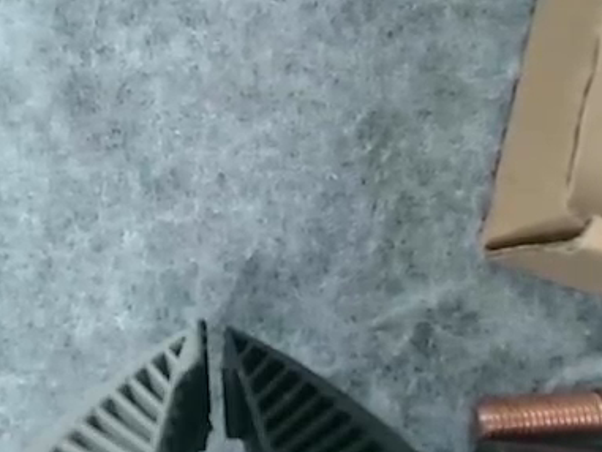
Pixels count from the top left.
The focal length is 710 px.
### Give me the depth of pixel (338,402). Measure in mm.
106 mm from the camera.

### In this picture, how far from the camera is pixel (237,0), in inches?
6.4 in.

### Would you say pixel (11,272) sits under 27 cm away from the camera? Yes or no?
Yes.

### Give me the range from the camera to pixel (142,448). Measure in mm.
That's 96 mm.

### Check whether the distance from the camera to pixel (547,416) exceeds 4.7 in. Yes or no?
Yes.

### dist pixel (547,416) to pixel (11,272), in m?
They're about 0.115 m apart.

